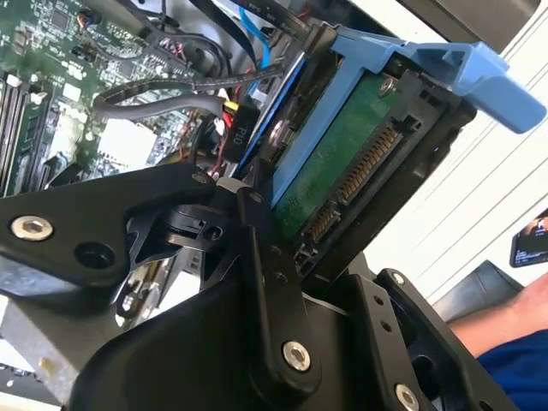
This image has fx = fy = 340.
What's the range from the camera to the black plug near (238, 134) in mm?
=> 128 mm
Of point (48, 108) and point (175, 201), which is a longer way from the camera?
=> point (48, 108)
How far is point (335, 172) from me, looking through this camera in mm?
=> 104 mm
What is the depth value of point (143, 286) in mm?
=> 387 mm
What's the range from the camera to point (116, 223) in mm?
=> 77 mm
What's the z-distance of point (158, 332) from the camera in mm?
=> 64 mm
